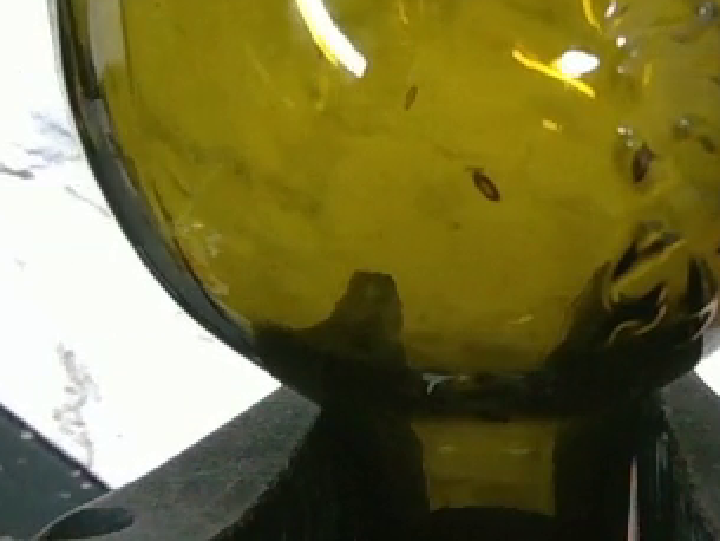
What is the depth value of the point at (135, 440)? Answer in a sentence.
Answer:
Measured from the camera, the point at (135, 440) is 34.7 centimetres away.
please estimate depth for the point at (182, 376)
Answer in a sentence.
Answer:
Along the camera's viewing axis, the point at (182, 376) is 33.6 centimetres out.
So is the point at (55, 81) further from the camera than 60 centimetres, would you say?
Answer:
no
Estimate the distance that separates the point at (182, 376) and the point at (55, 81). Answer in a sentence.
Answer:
The segment joining the point at (182, 376) and the point at (55, 81) has a length of 9.7 centimetres.
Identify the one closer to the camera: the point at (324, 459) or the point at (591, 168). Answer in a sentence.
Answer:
Of the point at (591, 168) and the point at (324, 459), the one nearer the lens is the point at (591, 168).
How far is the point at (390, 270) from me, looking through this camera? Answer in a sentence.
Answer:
The estimated depth of the point at (390, 270) from the camera is 8.1 centimetres.
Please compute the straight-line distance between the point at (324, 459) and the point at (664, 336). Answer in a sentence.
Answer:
The vector from the point at (324, 459) to the point at (664, 336) has a length of 3.5 centimetres.
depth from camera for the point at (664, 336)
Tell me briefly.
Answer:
The point at (664, 336) sits 8.4 centimetres from the camera.
